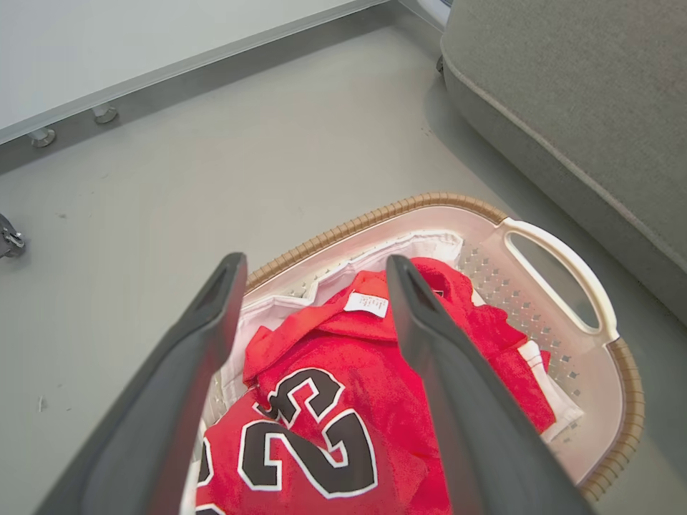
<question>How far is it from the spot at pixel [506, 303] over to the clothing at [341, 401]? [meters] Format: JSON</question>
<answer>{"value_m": 0.200}</answer>
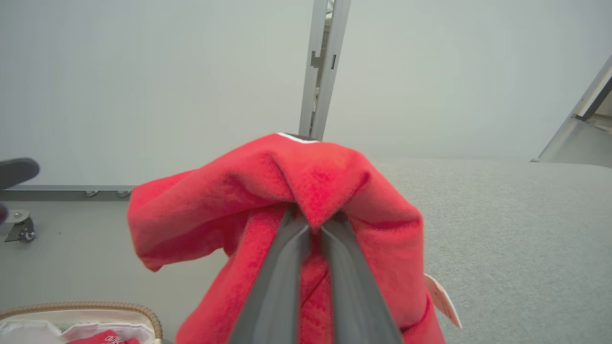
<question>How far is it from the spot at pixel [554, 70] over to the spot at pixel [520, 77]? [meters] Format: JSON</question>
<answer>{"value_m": 0.131}</answer>
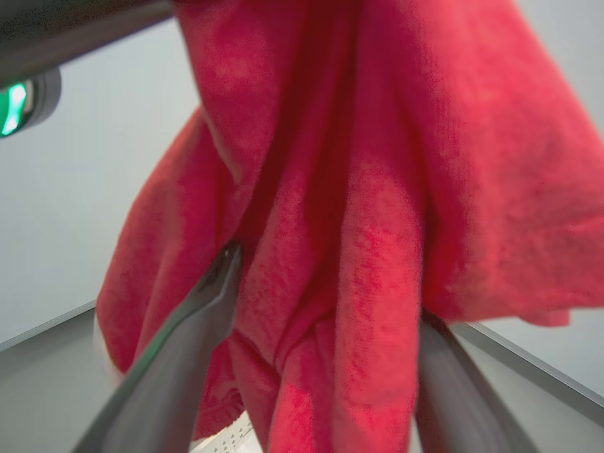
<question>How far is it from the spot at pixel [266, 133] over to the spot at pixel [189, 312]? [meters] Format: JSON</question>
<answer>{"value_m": 0.050}</answer>
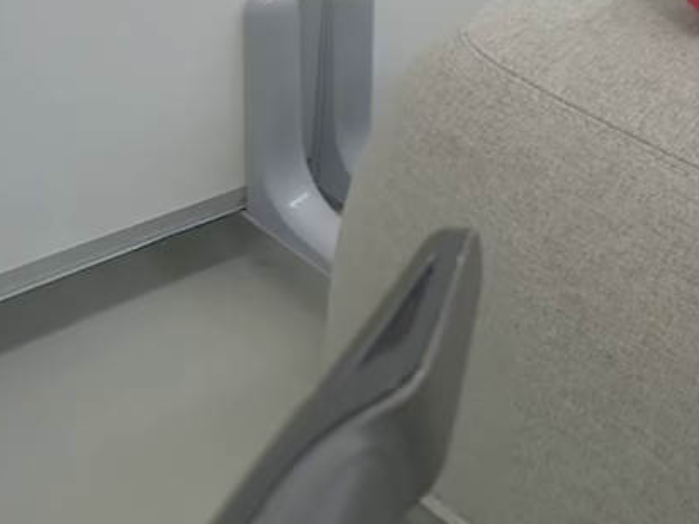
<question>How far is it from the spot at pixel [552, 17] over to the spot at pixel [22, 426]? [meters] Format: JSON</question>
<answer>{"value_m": 0.423}</answer>
